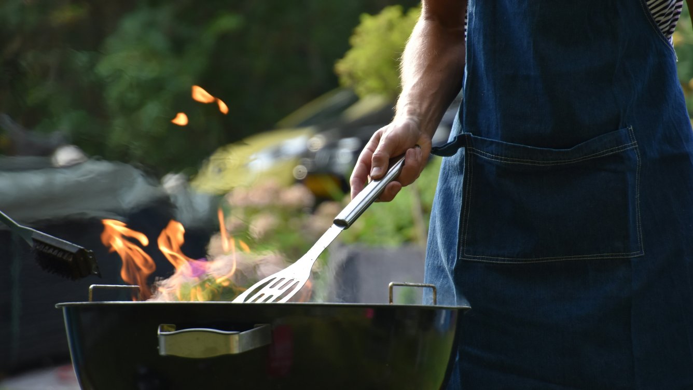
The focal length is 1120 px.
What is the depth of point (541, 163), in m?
1.50
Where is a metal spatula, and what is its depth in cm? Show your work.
Position in the image: (304, 264)
Opposite edges: (233, 301), (402, 163)
Size in the image = √((402 - 233)² + (301 - 163)²) = 218 px
Actual size ≈ 27.5 cm
Depth = focal length · actual size / size in the image = 1120 · 27.5 / 218 = 141.3 cm
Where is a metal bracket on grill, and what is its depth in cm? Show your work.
Position in the image: (210, 342)
Opposite edges: (158, 343), (271, 338)
Size in the image = √((271 - 158)² + (343 - 338)²) = 113 px
Actual size ≈ 12.3 cm
Depth = focal length · actual size / size in the image = 1120 · 12.3 / 113 = 121.9 cm
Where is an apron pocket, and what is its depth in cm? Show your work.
Position in the image: (552, 201)
Opposite edges: (463, 206), (637, 194)
Size in the image = √((637 - 463)² + (206 - 194)²) = 174 px
Actual size ≈ 23.4 cm
Depth = focal length · actual size / size in the image = 1120 · 23.4 / 174 = 150.6 cm
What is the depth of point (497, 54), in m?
1.55
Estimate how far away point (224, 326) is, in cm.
125.1
